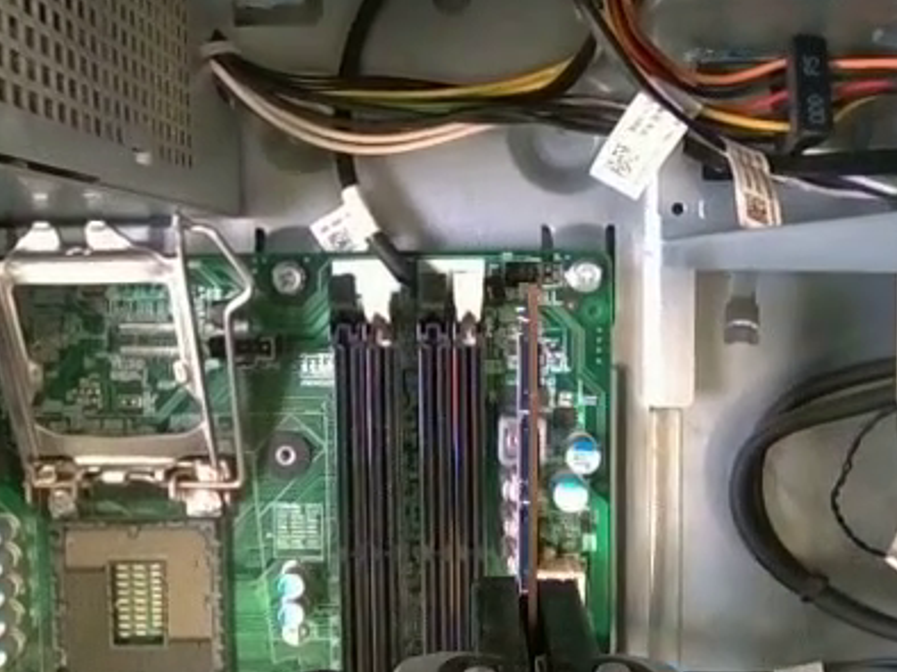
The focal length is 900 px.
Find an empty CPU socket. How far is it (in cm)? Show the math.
Position in the image: (135, 604)
Endpoints: (62, 604), (217, 604)
Size in pixels = 217 - 62 = 155 px
Actual size ≈ 3.9 cm
Depth = focal length × actual size / size in pixels = 900 × 3.9 / 155 = 22.6 cm
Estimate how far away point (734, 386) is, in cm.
23.6
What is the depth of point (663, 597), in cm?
24.0
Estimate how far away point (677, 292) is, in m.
0.225
